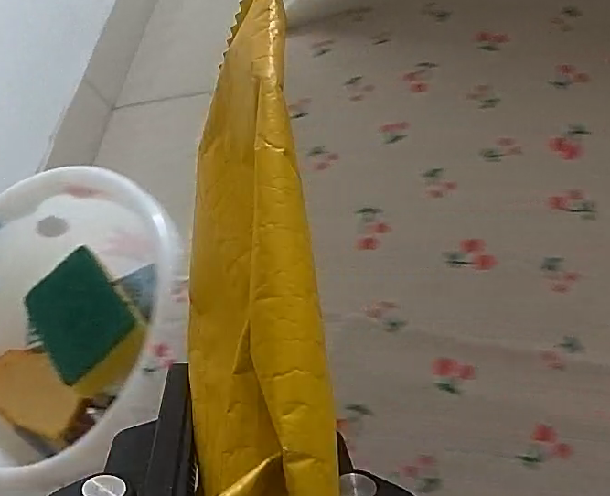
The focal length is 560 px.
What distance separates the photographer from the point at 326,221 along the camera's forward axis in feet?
0.756

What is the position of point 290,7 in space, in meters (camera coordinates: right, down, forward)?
(-0.005, -0.128, 0.283)

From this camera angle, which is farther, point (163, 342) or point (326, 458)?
point (163, 342)

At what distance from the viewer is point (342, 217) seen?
0.752ft

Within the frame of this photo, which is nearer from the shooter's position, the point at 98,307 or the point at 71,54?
the point at 98,307

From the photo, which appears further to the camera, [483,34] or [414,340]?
[483,34]

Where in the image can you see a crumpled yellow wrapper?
(257, 327)

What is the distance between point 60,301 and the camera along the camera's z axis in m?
0.324

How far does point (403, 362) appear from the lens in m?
0.197

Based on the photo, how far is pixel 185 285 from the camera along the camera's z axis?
234 mm

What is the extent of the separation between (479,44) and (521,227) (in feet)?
0.322

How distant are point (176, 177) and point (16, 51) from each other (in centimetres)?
27.3

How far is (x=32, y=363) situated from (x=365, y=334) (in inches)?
9.58

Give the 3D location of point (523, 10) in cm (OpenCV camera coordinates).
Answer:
(10.6, -10.9, 23.5)

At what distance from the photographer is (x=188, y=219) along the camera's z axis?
2.190 ft

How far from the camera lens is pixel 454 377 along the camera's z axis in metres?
0.189

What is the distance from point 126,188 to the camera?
0.953 ft

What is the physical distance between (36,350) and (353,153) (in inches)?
10.04
